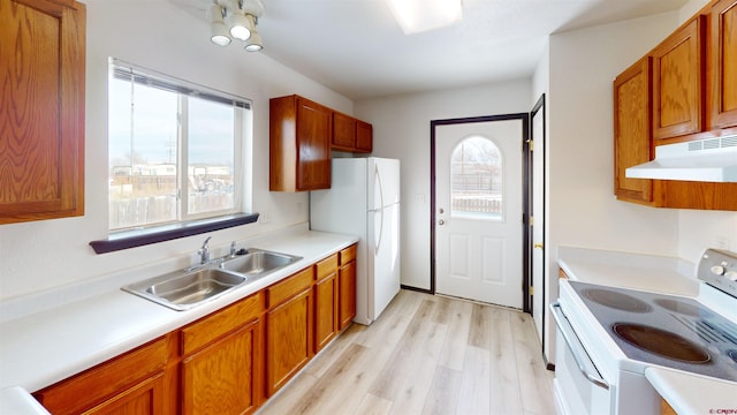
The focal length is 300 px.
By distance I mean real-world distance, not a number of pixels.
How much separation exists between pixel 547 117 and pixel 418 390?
83.3 inches

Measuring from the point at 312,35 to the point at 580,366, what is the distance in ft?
8.08

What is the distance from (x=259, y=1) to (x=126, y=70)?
813 mm

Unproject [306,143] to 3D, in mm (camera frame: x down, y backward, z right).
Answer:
(-542, -2523, -522)

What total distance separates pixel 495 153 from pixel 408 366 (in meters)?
2.25

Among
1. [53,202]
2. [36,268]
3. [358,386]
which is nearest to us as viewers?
[53,202]

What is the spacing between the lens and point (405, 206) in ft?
11.9

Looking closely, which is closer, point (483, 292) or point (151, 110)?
point (151, 110)

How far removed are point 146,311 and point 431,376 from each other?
5.96 ft

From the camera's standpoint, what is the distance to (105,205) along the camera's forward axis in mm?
1513

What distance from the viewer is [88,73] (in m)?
1.42

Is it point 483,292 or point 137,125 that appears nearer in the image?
point 137,125

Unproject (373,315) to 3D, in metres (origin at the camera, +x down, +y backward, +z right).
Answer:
(1.03, -2.85, 0.05)

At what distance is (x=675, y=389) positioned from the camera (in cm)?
86

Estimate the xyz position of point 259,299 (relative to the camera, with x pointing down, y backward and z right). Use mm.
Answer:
(519, -1686, -616)

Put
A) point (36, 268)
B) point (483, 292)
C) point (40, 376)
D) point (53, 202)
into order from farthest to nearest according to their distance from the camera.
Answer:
point (483, 292) → point (36, 268) → point (53, 202) → point (40, 376)

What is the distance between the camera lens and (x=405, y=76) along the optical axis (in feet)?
9.73

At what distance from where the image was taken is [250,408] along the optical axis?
1.67 metres

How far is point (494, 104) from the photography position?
315 cm

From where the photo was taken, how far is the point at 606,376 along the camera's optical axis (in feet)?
3.54

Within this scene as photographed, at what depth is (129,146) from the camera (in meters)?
1.69

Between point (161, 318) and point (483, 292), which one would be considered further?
point (483, 292)

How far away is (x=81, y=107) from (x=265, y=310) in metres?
1.25
